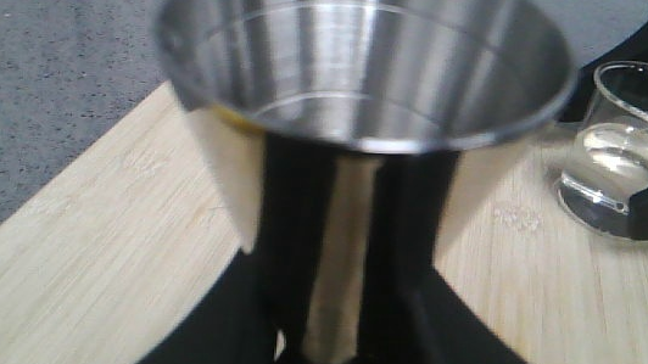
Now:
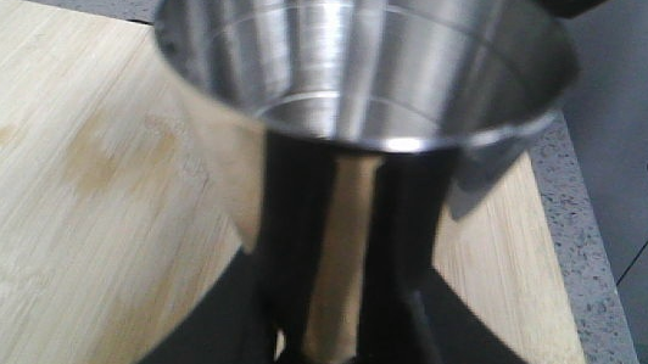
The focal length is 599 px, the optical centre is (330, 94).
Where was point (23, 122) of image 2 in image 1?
hidden
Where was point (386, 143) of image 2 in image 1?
moved
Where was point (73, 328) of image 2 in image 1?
hidden
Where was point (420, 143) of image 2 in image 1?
moved
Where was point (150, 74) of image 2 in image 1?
hidden
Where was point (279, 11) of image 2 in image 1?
moved
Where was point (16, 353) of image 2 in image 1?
hidden
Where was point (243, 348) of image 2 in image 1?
on the gripper
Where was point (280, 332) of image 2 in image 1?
on the gripper
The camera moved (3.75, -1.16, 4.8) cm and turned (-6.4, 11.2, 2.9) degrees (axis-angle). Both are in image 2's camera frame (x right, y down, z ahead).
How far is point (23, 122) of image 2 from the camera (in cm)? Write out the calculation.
In image 1: hidden, so can't triangulate
Estimated depth ≈ 22.5 cm
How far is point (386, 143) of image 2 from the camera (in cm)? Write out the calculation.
In image 1: it moved, so can't triangulate
Estimated depth ≈ 5.7 cm
